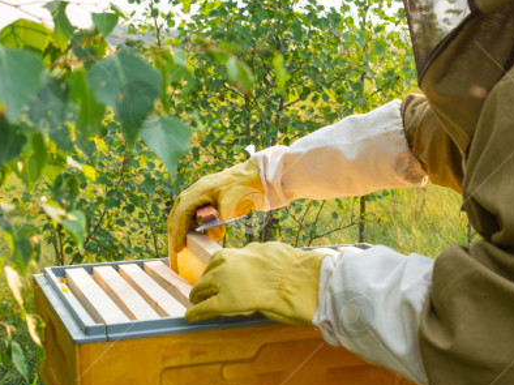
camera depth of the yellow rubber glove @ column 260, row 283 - 168 centimeters
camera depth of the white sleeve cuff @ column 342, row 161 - 223 centimeters
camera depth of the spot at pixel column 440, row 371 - 160 centimeters
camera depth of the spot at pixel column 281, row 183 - 225 centimeters
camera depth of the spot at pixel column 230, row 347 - 171 centimeters
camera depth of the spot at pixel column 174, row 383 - 170 centimeters
